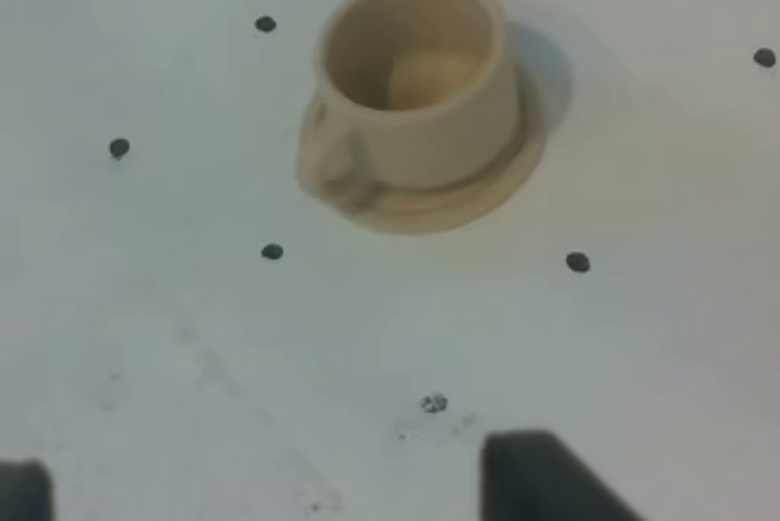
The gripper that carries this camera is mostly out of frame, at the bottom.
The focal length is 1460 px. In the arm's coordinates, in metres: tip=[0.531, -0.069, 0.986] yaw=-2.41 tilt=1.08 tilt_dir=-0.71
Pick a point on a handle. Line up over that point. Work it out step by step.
Handle: at (337, 176)
Going straight down, the gripper lands: below the image
Offset right in the image ≈ -0.009 m
Offset up in the image ≈ 0.207 m
Image right, in the arm's axes = (cos(yaw), sin(yaw)) = (cos(-2.41), sin(-2.41)) = (-0.744, -0.668)
Image up, in the arm's axes = (-sin(yaw), cos(yaw)) = (0.668, -0.744)
Move = offset right · image right + offset up · image up = -0.009 · (-0.744, -0.668) + 0.207 · (0.668, -0.744) = (0.145, -0.148) m
Goal = tip + move = (0.531, -0.069) + (0.145, -0.148) = (0.676, -0.217) m
Length of the move = √(0.145² + (-0.148)²) = 0.207 m
Lined up to begin with (within 0.02 m)? 0.207 ≥ 0.02, so no
